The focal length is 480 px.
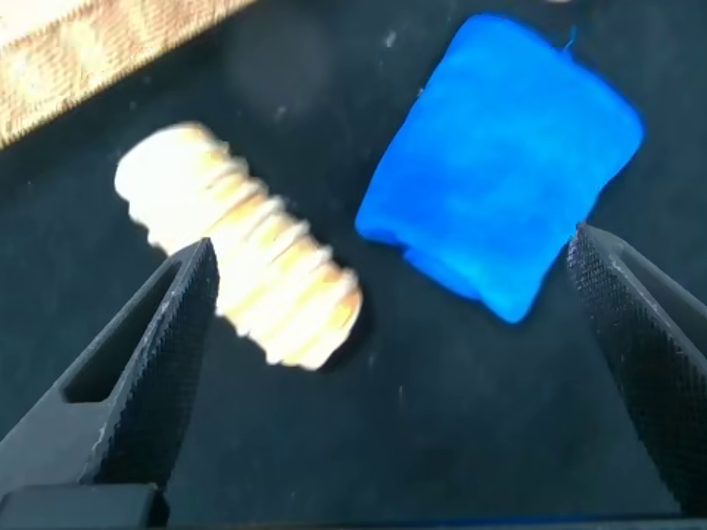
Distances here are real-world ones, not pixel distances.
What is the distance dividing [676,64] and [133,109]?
35.3cm

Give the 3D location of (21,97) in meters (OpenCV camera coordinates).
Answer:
(-0.167, -0.084, 0.237)

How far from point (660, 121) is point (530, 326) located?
0.550ft

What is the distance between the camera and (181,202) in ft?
0.771

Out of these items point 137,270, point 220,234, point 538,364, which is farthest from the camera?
point 538,364

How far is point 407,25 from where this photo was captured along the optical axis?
29.6 centimetres

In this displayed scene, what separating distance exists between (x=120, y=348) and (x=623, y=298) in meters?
0.097

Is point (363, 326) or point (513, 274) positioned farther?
point (363, 326)

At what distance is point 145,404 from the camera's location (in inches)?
3.15

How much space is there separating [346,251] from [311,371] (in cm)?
7.1

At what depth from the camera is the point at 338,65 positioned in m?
0.287

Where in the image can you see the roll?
(239, 265)

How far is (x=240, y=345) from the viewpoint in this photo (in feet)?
0.856

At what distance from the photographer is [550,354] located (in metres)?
0.284

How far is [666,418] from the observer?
0.084 metres

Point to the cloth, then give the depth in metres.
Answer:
(504, 147), 0.262 metres

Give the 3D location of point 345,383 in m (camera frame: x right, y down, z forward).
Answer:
(-0.005, 0.066, 0.265)

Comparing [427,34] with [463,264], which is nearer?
[463,264]

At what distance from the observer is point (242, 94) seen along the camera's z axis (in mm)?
278
